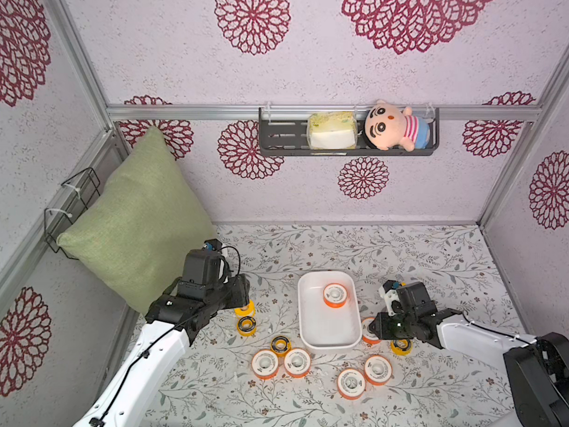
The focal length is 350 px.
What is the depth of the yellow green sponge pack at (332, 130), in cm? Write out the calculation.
Opposite edges: (306, 130), (357, 130)
Actual span ≈ 13.6 cm
Span in pixels = 357 − 306 = 51 px
Depth = focal length × actual span / span in pixels = 350 × 13.6 / 51 = 93.3 cm
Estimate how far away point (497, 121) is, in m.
1.009
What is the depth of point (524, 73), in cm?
90.2
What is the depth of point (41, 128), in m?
0.738
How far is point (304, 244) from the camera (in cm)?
118.2
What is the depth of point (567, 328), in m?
0.896
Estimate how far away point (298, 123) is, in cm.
95.1
